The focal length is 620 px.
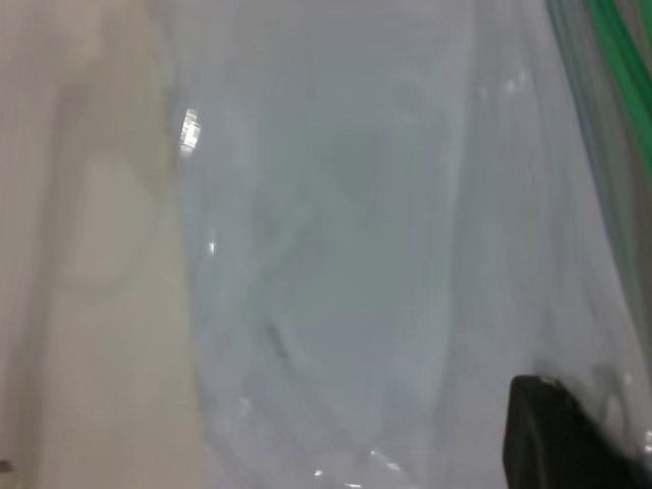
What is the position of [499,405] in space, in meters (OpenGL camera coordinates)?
(0.048, -0.042, -0.166)

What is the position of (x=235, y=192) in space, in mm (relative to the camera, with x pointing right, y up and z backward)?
(-35, 24, -258)

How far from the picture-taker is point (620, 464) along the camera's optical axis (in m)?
0.110

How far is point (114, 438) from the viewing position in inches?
13.62

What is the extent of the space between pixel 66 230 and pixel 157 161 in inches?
5.01

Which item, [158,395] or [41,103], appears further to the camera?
[41,103]

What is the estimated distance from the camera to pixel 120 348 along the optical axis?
339 mm

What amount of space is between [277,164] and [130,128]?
0.425 ft

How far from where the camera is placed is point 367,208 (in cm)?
20.1

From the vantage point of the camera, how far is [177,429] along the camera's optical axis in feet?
0.957

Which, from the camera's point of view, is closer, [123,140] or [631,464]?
[631,464]

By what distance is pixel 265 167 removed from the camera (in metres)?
0.243

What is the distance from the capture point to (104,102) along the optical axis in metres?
0.354

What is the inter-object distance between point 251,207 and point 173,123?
0.251ft

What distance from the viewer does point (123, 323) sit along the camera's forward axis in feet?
1.105

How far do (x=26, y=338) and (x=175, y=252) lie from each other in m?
0.236

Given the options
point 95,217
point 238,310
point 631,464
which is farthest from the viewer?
point 95,217

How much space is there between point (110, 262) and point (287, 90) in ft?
0.564

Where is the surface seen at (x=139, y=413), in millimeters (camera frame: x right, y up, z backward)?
(-94, -85, -322)

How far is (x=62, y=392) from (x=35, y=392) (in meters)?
0.058

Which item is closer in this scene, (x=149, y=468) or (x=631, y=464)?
(x=631, y=464)

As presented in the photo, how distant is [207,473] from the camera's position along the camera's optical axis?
272mm

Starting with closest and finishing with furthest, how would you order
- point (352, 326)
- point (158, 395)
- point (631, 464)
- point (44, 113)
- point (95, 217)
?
point (631, 464), point (352, 326), point (158, 395), point (95, 217), point (44, 113)
